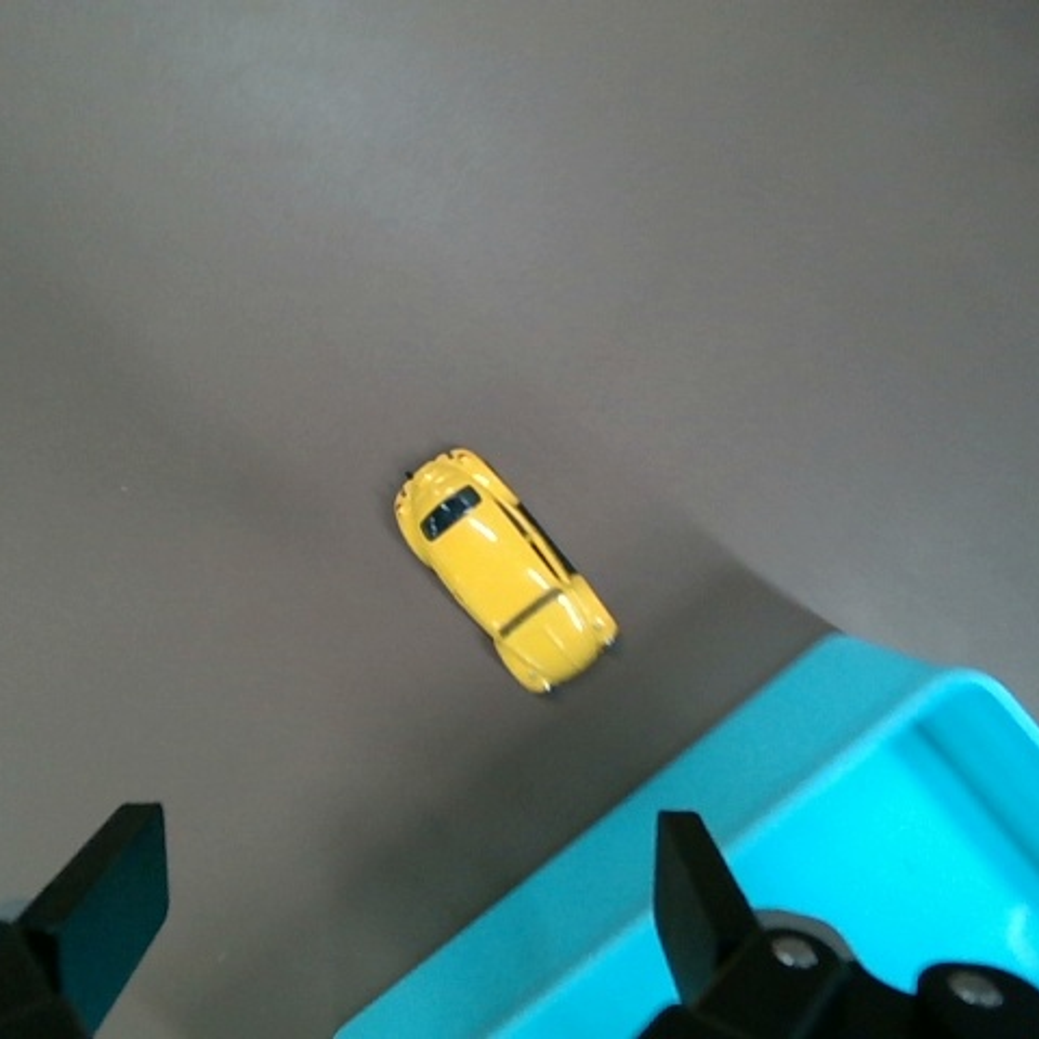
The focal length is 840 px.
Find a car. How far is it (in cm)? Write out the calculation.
Pixel: (501, 568)
Endpoints: (420, 469), (584, 670)
Apparent span = sqrt((584 - 420)^2 + (670 - 469)^2) = 259 px
Actual span: about 10.4 cm
Distance = focal length * actual span / apparent span = 840 * 10.4 / 259 = 33.7 cm
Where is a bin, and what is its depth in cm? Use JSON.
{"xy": [817, 869], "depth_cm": 35.9}
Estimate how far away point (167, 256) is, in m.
0.344
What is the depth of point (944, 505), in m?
0.342
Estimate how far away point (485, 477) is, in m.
0.332
